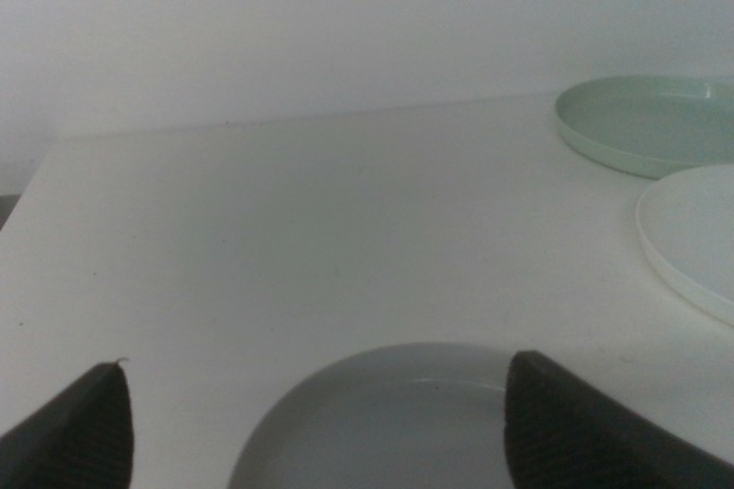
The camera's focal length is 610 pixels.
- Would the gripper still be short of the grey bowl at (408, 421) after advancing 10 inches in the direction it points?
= no
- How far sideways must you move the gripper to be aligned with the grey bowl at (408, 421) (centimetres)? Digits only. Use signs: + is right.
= 4.8
